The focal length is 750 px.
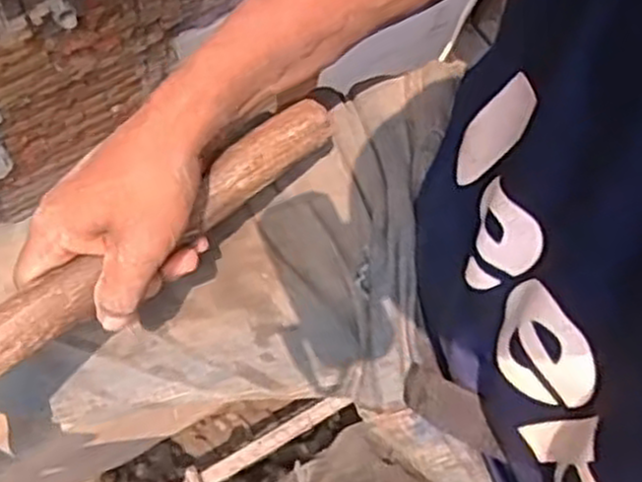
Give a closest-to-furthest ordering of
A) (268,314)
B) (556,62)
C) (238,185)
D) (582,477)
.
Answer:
(556,62) < (582,477) < (238,185) < (268,314)

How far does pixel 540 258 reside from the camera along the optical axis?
0.341 metres

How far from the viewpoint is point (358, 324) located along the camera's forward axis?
19.45 inches

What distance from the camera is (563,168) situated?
0.307 meters

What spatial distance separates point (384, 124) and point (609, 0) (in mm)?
247

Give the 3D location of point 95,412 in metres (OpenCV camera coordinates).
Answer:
(-0.159, 0.120, 0.524)

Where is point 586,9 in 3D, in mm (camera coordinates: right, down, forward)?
(83, -77, 264)

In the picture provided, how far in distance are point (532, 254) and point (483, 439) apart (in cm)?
11.1

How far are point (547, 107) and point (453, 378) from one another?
16.8 centimetres

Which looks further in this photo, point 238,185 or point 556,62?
point 238,185

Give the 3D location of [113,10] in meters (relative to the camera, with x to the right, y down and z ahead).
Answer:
(-0.485, -0.544, 1.671)

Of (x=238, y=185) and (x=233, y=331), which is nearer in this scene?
(x=238, y=185)

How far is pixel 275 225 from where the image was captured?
1.580 ft

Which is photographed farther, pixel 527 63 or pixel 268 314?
pixel 268 314

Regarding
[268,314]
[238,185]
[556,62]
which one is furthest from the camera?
[268,314]

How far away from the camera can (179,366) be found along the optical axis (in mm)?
496

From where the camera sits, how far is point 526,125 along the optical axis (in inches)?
12.59

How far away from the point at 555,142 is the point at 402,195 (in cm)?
17.5

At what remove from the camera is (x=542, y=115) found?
307 millimetres

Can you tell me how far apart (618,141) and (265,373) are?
29.7 cm

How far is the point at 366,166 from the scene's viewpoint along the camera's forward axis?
485mm

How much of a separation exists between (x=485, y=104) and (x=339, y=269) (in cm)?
18.2

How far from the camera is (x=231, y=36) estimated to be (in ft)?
1.248
